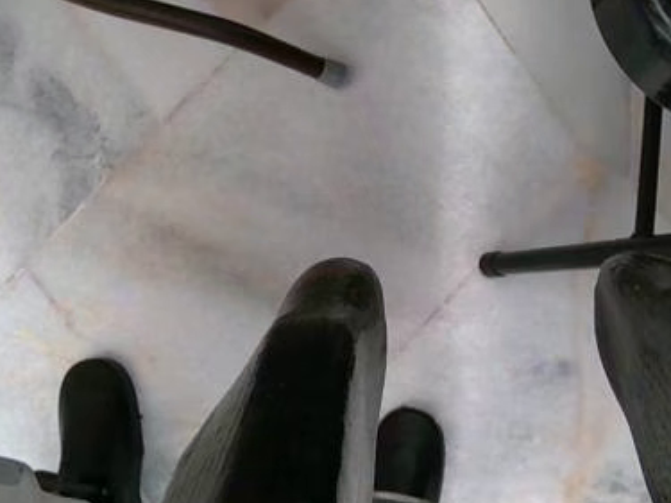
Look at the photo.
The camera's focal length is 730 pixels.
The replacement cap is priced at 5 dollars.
Does the gap between the lens and the point at (339,346) exceed 6 inches? True or false?
Answer:
false
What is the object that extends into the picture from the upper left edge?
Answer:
A dark tube with a grey tip
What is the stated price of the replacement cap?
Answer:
5 dollars
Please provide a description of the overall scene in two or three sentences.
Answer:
The photograph looks down upon a pale, marble-like floor with faint seams and veining. Dark, rounded, finger-like shapes extend into view from the lower and right edges. Dark tubular pieces are also visible towards the top and right of the picture.
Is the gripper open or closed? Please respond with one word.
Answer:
Open
